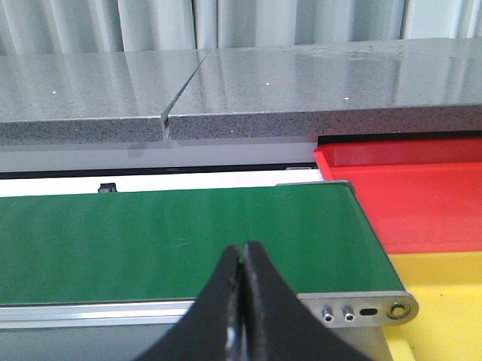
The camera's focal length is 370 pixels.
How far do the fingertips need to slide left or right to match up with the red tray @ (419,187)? 0.234 m right to line up with the red tray @ (419,187).
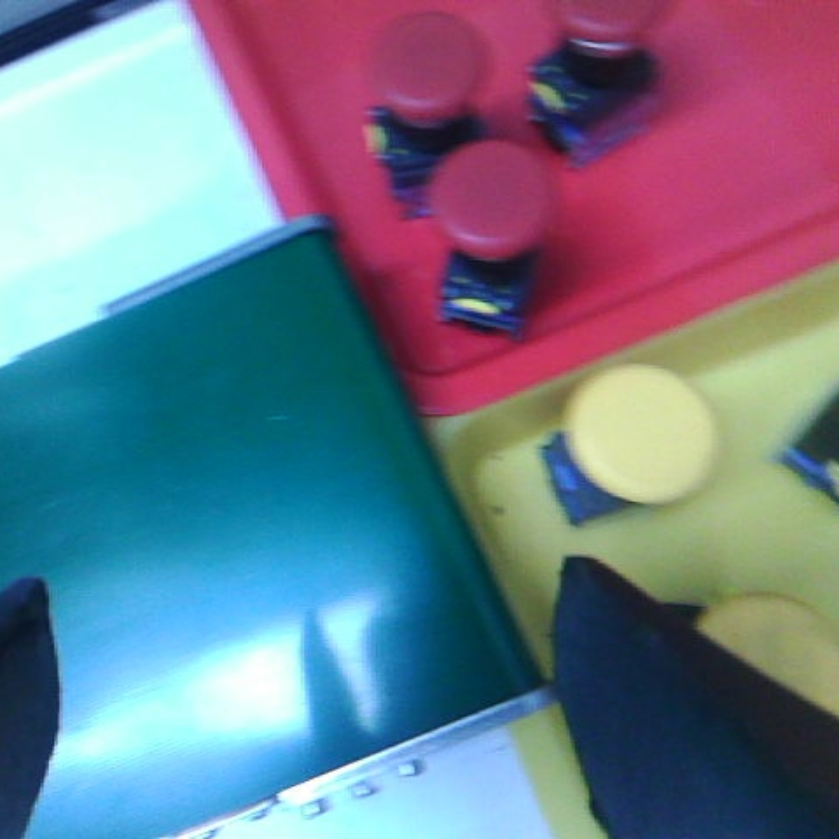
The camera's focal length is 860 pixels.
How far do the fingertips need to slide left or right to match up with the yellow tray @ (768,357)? 0.164 m right to line up with the yellow tray @ (768,357).
